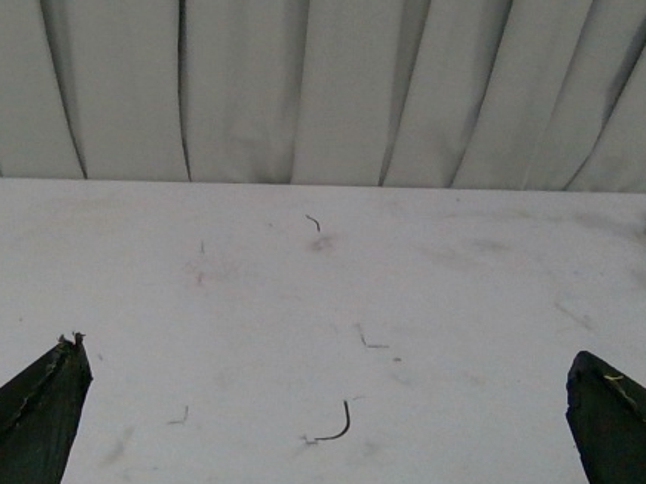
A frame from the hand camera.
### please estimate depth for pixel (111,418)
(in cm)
It's roughly 39.4 centimeters from the lens.

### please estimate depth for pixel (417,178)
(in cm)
It's roughly 71.2 centimeters from the lens.

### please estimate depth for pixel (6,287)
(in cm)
It's roughly 50.0 centimeters from the lens.

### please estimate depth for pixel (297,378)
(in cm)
It's roughly 44.5 centimeters from the lens.

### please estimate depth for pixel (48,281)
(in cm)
It's roughly 51.1 centimeters from the lens.

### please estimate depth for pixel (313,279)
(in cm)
It's roughly 55.1 centimeters from the lens.

